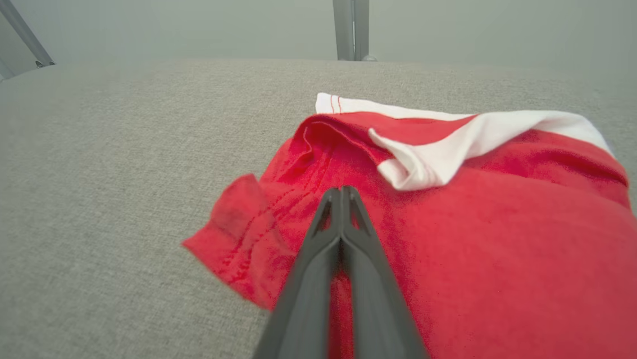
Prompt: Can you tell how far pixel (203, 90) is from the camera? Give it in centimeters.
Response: About 28.6 cm.

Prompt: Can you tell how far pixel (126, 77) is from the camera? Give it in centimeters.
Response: About 34.4 cm.

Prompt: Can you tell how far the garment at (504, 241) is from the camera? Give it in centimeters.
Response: About 9.4 cm.

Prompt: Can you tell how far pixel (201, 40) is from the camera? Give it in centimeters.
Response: About 69.5 cm.

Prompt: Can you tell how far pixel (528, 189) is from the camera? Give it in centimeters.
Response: About 10.2 cm.

